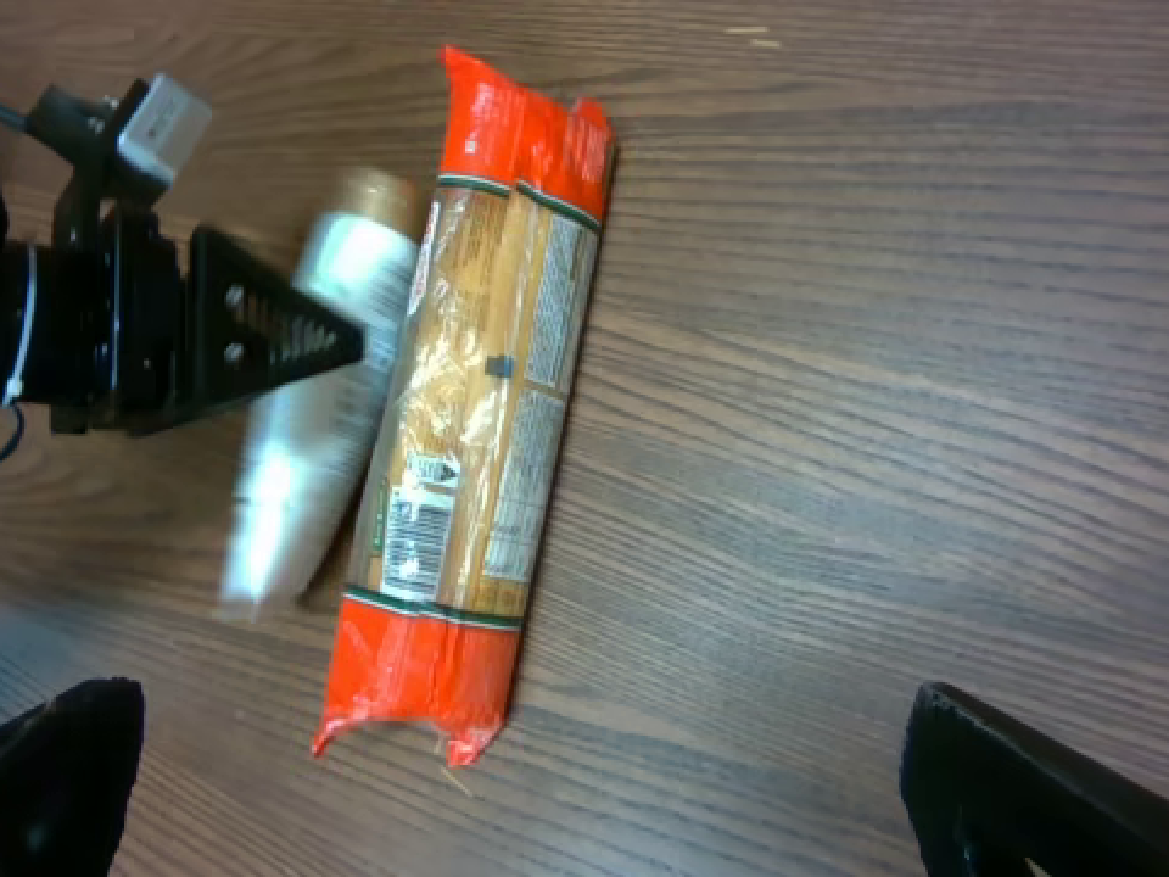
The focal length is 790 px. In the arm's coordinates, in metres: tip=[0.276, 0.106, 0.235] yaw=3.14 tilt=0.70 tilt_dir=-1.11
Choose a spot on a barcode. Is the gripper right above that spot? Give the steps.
Barcode: at (417, 507)
Where the gripper would land: (729, 625)
Error right in the picture ≈ -0.116 m
Error up in the picture ≈ 0.047 m
Picture right, in the arm's axes = (cos(yaw), sin(yaw)) = (cos(3.14), sin(3.14)) = (-1.000, 0.002)
Picture up, in the arm's axes = (-sin(yaw), cos(yaw)) = (-0.002, -1.000)
Move = error right × picture right + error up × picture up = -0.116 × (-1.000, 0.002) + 0.047 × (-0.002, -1.000) = (0.116, -0.047) m
Goal = tip + move = (0.276, 0.106) + (0.116, -0.047) = (0.392, 0.059) m
Length of the move = √(0.116² + (-0.047)²) = 0.125 m
Lined up (within 0.02 m)? 0.125 ≥ 0.02, so no
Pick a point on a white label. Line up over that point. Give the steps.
White label: at (541, 410)
Where the gripper would land: (729, 625)
Error right in the picture ≈ -0.073 m
Error up in the picture ≈ 0.091 m
Picture right, in the arm's axes = (cos(yaw), sin(yaw)) = (cos(3.14), sin(3.14)) = (-1.000, 0.002)
Picture up, in the arm's axes = (-sin(yaw), cos(yaw)) = (-0.002, -1.000)
Move = error right × picture right + error up × picture up = -0.073 × (-1.000, 0.002) + 0.091 × (-0.002, -1.000) = (0.073, -0.091) m
Goal = tip + move = (0.276, 0.106) + (0.073, -0.091) = (0.349, 0.015) m
Length of the move = √(0.073² + (-0.091)²) = 0.117 m
Already lined up (within 0.02 m)? 0.117 ≥ 0.02, so no
